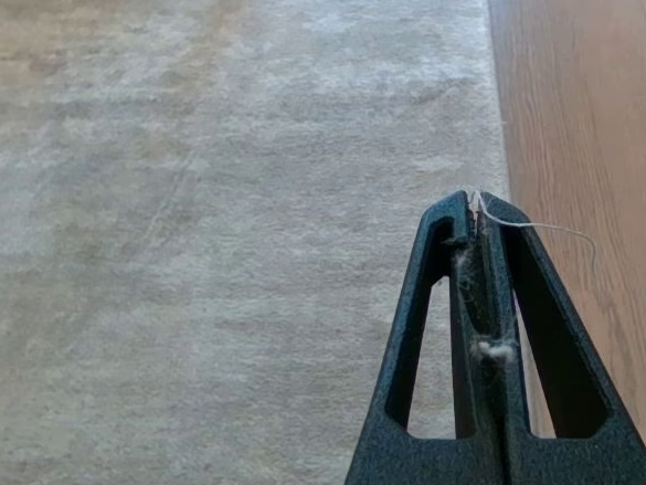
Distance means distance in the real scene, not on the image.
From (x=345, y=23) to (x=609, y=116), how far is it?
45.8cm

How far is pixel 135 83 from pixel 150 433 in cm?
58.2

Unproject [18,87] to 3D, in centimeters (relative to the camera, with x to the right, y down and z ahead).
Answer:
(-45.6, -23.3, 116.1)

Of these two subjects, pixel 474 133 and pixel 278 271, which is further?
pixel 474 133

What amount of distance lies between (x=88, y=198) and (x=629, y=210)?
2.367ft

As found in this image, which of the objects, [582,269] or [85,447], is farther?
[582,269]

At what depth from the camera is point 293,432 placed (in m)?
0.77

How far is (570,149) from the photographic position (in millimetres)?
995

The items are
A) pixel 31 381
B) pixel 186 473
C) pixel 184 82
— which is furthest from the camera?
pixel 184 82

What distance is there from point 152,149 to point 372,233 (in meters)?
0.35

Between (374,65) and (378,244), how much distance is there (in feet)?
1.17

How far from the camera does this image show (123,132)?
1.08m

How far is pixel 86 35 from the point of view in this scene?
1231 mm

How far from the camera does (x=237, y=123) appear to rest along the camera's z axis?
1.07 metres

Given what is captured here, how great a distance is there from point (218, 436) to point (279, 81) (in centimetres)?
57.5

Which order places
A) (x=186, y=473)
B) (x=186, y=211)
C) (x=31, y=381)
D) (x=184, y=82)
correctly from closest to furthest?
(x=186, y=473)
(x=31, y=381)
(x=186, y=211)
(x=184, y=82)

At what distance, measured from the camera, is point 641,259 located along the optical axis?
0.87 metres

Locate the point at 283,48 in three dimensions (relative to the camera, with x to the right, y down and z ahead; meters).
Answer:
(-0.059, -0.309, 1.178)

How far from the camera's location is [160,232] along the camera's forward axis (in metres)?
0.96

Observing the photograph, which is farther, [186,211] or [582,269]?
[186,211]

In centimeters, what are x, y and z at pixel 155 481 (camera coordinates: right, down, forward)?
(-16.7, 24.3, 75.1)

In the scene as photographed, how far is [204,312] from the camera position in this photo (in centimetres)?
87.4

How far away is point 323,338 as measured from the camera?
835mm
